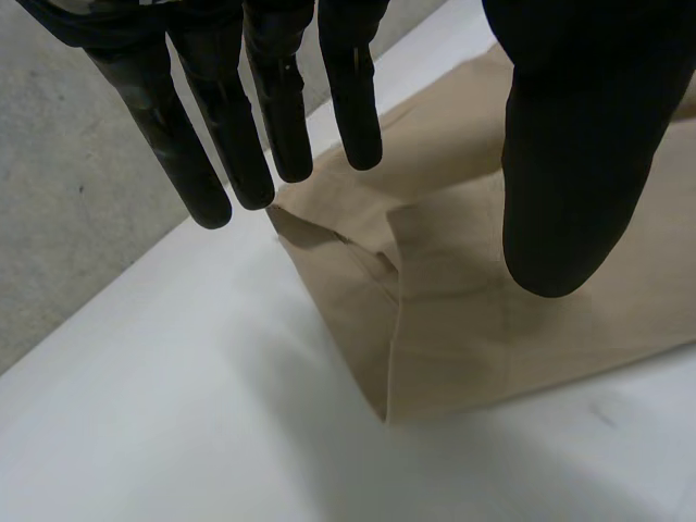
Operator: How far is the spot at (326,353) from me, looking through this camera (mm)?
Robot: About 285 millimeters from the camera.
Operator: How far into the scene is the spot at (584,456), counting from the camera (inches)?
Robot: The spot at (584,456) sits about 7.5 inches away.
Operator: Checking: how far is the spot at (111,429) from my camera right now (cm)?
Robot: 30.7 centimeters or so.
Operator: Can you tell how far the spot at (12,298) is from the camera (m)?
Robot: 0.466 meters from the camera.
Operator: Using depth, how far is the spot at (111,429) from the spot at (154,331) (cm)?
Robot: Roughly 9.5 centimeters in a straight line.
